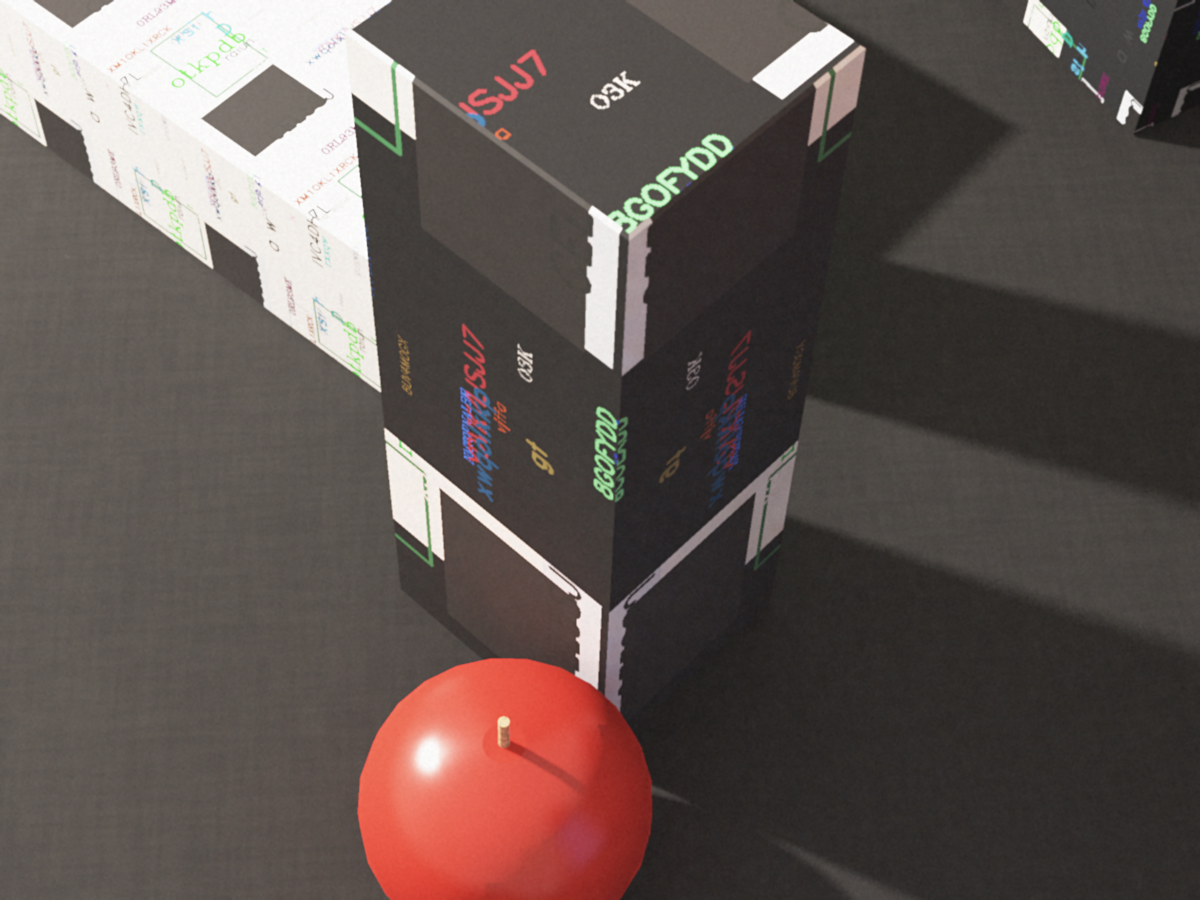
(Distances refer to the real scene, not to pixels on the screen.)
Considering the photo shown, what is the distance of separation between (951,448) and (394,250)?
213 millimetres

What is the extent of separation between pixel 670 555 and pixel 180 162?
0.653 feet

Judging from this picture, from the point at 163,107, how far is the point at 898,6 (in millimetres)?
248

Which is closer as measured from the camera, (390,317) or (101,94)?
(390,317)

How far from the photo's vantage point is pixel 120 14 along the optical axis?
2.003ft

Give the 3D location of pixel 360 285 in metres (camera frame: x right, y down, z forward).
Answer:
(-0.063, -0.043, 0.577)

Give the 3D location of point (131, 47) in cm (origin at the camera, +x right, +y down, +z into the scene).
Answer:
(-13.0, -11.1, 60.3)

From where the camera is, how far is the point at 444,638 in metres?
0.569

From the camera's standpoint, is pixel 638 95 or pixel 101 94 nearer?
pixel 638 95

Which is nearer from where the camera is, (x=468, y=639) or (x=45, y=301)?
(x=468, y=639)

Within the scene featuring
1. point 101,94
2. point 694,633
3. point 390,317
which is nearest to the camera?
point 390,317

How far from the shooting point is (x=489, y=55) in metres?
0.405

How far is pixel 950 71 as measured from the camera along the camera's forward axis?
2.260ft

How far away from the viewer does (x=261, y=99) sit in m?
0.594

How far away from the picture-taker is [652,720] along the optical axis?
21.91 inches

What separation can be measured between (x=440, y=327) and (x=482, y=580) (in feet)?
0.302

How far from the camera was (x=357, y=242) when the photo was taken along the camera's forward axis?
1.856 feet

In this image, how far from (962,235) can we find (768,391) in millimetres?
191

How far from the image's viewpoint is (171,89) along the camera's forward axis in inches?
23.42

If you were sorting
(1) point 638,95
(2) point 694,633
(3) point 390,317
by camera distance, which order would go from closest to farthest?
(1) point 638,95 → (3) point 390,317 → (2) point 694,633

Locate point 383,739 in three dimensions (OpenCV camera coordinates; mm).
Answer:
(-49, 66, 498)

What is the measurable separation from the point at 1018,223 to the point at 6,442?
0.987 ft

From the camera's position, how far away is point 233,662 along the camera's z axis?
0.563 m
